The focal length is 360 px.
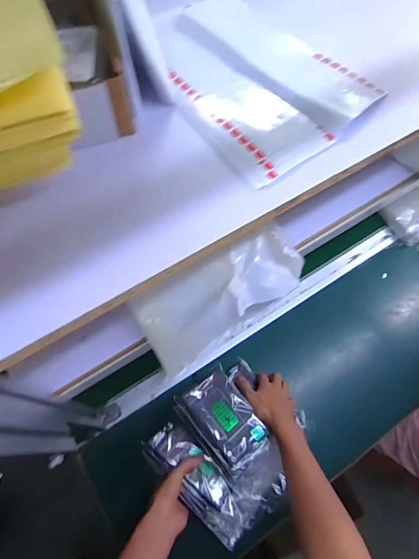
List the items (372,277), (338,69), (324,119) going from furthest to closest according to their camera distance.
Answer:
(372,277)
(338,69)
(324,119)

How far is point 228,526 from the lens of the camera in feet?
1.83

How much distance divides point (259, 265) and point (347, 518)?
0.33 metres

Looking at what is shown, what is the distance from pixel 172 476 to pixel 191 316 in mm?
266

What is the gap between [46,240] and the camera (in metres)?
0.27

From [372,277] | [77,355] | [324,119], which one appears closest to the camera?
[324,119]

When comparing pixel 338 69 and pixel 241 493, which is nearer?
pixel 338 69

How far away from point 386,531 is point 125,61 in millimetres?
1424

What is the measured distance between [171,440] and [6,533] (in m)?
0.76

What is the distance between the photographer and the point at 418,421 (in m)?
0.83

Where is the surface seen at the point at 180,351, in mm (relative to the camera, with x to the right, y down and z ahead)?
(-37, 91, 455)

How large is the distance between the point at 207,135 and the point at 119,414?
54.7 centimetres

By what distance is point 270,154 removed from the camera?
31.1cm

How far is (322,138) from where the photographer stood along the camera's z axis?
325mm

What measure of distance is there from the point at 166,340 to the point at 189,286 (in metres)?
0.07

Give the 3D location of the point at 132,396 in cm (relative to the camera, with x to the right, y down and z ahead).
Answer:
(-15.0, 22.8, 70.4)

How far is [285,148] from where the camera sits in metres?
0.31

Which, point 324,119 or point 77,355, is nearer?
point 324,119

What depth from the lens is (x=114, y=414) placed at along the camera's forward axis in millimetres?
676

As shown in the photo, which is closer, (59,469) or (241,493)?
(241,493)

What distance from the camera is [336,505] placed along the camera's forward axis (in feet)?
1.47

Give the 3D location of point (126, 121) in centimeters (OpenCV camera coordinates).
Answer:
(-7.1, -13.4, 30.8)

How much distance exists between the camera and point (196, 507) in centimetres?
56.1
